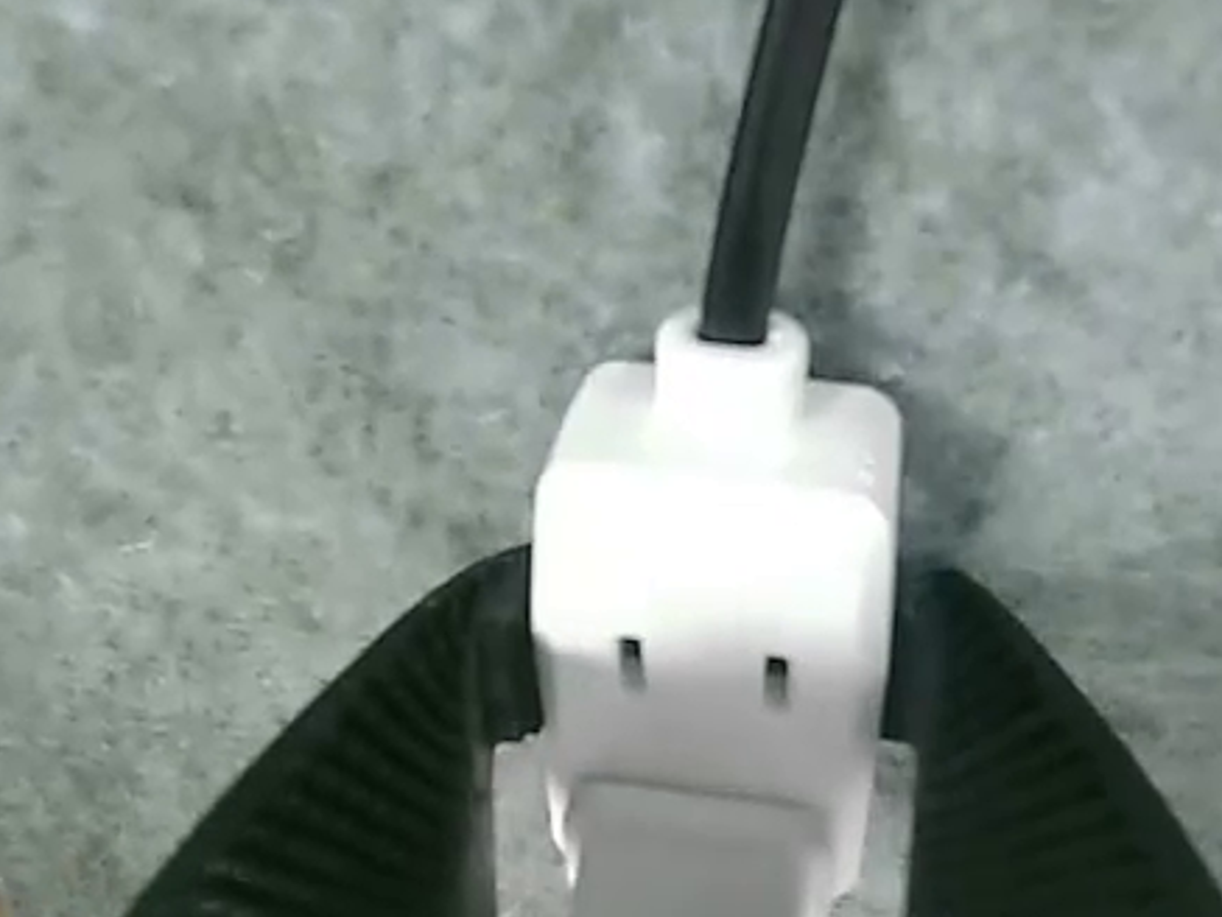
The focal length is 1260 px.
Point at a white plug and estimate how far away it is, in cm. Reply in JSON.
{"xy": [714, 566], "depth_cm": 9.9}
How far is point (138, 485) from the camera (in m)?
0.132
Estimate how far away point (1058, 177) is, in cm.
9.6
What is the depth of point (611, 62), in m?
0.097
